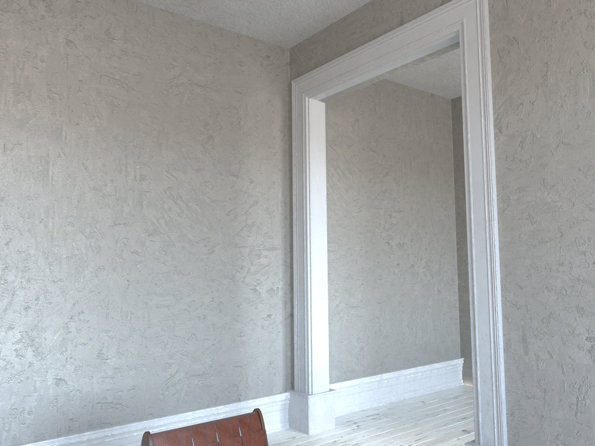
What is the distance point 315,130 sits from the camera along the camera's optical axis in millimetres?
4390

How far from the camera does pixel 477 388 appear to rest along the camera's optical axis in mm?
2948

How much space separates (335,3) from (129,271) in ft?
8.11

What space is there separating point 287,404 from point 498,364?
2069 mm

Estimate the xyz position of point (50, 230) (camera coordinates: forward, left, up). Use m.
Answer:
(3.31, 1.73, -0.05)

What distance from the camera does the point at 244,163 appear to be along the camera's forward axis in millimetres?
4258

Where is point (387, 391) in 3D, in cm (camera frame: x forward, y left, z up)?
(507, -67, -166)

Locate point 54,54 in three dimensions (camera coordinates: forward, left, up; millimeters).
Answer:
(3409, 1754, 1118)

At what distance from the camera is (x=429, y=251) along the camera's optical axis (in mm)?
5646

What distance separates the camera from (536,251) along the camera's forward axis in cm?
274

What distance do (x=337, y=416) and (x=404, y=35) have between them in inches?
127

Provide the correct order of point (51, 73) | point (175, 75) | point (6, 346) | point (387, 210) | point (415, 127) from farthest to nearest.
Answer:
point (415, 127), point (387, 210), point (175, 75), point (51, 73), point (6, 346)

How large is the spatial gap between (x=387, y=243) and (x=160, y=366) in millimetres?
2550

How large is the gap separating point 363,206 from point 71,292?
275 centimetres

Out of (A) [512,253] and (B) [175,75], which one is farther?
(B) [175,75]

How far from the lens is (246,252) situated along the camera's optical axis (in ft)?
13.8

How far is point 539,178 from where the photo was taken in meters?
2.74

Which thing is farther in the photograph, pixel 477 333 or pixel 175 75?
pixel 175 75

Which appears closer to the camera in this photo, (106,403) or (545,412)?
(545,412)

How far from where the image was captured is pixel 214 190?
4.07 m

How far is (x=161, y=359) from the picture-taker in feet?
12.1

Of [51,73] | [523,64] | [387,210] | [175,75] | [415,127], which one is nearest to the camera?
[523,64]

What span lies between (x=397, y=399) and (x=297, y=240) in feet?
6.65
